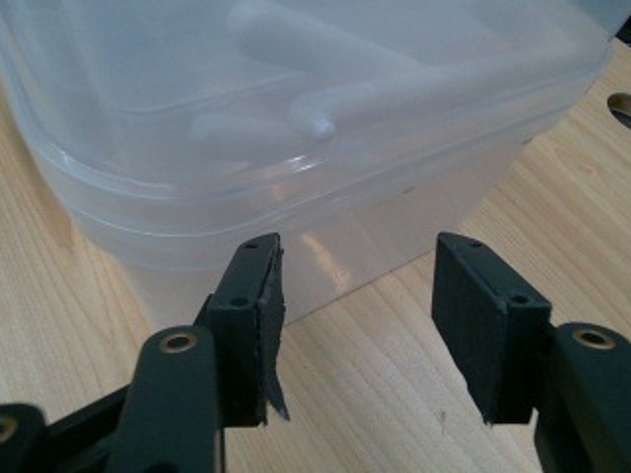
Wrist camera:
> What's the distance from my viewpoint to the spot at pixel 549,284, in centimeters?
The camera is 23.1 centimeters from the spot at pixel 549,284.
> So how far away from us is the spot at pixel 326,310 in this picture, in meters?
It's about 0.204 meters away.
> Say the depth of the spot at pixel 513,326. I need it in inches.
Roughly 2.8 inches from the viewpoint.
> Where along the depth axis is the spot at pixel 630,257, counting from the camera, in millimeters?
The depth is 251 millimeters.
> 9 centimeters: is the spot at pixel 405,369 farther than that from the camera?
Yes.
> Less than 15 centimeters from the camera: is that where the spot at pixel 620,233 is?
No.
